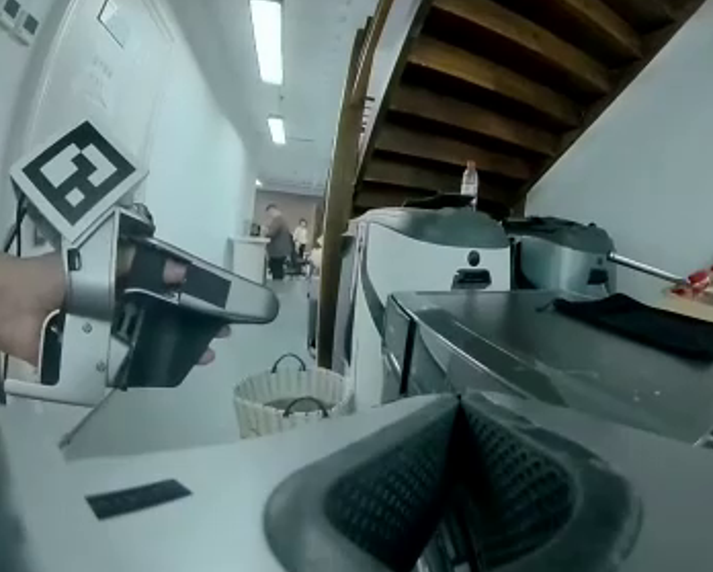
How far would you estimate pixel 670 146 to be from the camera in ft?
2.865

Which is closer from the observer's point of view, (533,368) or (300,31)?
(533,368)

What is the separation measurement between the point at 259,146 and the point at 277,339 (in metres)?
2.756

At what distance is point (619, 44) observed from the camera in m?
0.861

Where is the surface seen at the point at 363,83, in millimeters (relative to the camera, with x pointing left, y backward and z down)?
(25, -1721, -1242)

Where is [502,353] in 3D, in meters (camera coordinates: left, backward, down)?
(-0.163, -0.329, 0.083)

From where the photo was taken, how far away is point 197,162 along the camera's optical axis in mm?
2878

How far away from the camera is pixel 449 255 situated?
93.6cm

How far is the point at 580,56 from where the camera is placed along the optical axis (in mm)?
1029

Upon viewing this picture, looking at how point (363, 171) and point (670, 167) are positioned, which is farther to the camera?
point (363, 171)

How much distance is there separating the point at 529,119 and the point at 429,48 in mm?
808

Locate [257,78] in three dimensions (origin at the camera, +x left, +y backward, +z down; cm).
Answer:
(123.3, -309.2, -218.6)

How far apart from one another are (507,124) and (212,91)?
2783 millimetres

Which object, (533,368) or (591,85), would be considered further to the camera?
(591,85)

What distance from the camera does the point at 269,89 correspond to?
330.7cm

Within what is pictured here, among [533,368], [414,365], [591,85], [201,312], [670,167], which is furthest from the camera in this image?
[591,85]

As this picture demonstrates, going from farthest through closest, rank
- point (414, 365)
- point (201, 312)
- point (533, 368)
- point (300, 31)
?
1. point (300, 31)
2. point (414, 365)
3. point (533, 368)
4. point (201, 312)

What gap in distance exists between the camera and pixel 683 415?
0.489ft

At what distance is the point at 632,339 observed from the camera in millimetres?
335

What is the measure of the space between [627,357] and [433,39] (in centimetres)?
148.3

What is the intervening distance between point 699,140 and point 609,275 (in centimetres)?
81.9

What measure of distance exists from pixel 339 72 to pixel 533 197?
224.0 centimetres

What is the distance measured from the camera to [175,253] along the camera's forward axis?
0.191 m
